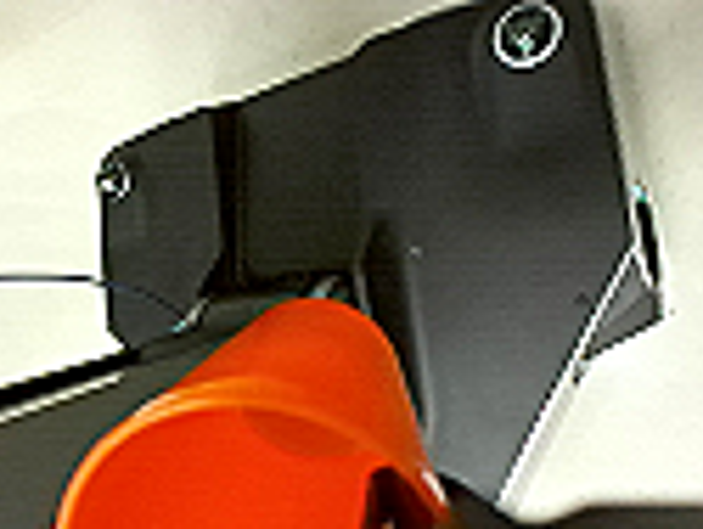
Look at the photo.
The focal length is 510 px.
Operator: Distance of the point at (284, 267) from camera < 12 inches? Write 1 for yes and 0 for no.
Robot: 0
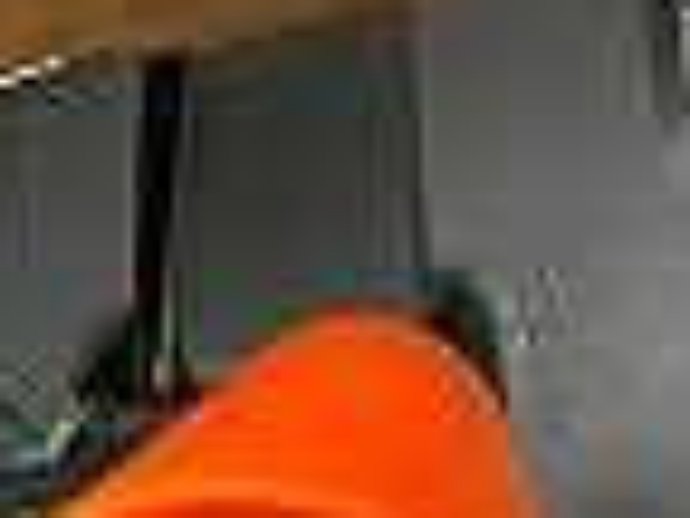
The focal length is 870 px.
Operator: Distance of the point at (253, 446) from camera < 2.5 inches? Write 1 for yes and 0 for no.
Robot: 0
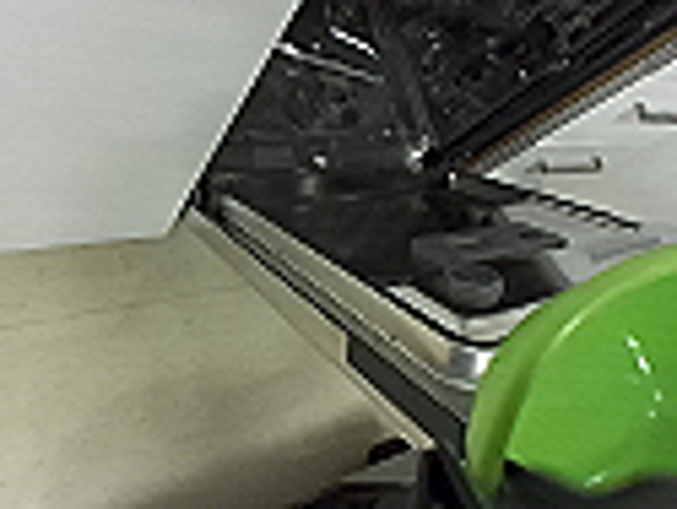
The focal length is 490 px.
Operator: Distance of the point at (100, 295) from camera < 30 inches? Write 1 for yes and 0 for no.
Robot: 0
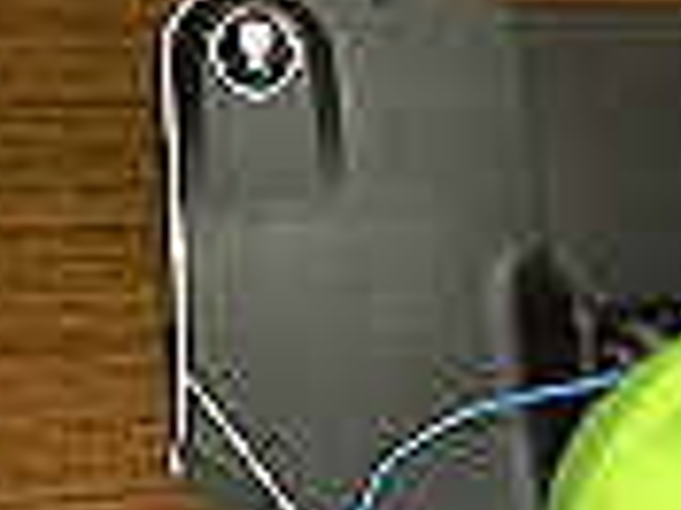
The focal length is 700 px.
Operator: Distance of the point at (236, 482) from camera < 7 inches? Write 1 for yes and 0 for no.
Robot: 0
